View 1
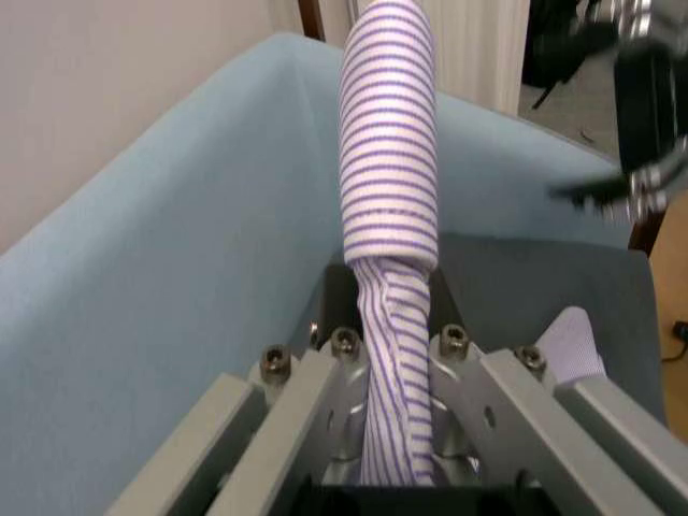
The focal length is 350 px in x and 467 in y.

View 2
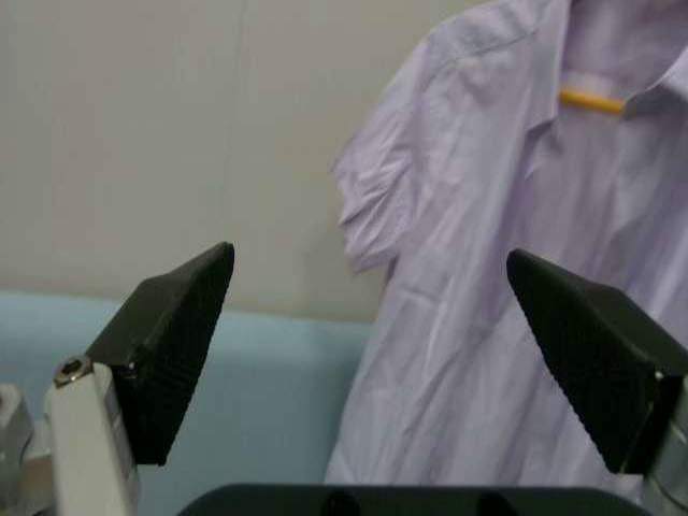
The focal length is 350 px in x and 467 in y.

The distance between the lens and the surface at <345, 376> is 697 millimeters.
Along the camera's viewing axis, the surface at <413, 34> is 715 millimeters out.
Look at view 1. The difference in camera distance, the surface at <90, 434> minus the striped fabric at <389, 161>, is 301 millimeters.
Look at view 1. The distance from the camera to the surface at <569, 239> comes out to 606 millimeters.
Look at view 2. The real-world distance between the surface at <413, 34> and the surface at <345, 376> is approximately 541 millimeters.
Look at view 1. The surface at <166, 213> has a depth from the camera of 473 millimeters.
